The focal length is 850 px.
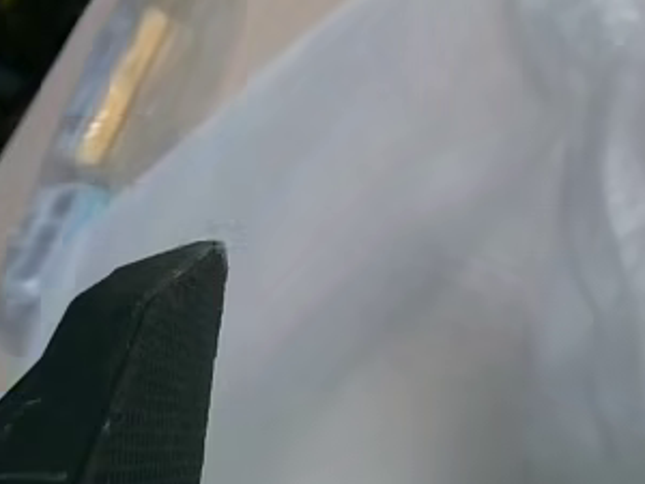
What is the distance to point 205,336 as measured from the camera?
95mm

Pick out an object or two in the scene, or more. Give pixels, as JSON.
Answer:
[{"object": "mesh", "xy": [431, 416]}]

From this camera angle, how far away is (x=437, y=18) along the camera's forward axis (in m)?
0.196

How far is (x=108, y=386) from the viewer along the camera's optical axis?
0.227 feet

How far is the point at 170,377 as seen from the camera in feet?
0.269

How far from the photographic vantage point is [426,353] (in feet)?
0.514

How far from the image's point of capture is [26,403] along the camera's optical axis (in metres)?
0.068

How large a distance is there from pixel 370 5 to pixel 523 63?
0.074m

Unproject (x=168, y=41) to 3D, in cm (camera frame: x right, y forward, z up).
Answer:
(-6.9, 38.9, 9.1)

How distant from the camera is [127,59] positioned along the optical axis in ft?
1.337

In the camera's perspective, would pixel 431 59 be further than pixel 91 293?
Yes

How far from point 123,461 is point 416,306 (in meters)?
0.101

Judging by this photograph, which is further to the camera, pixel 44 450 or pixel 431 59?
pixel 431 59

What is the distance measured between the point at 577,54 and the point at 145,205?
199 mm

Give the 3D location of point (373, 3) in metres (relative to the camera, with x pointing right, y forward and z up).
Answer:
(0.013, 0.223, 0.063)

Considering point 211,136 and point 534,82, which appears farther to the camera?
point 211,136

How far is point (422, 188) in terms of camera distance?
0.567 feet

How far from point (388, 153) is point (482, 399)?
0.072 metres
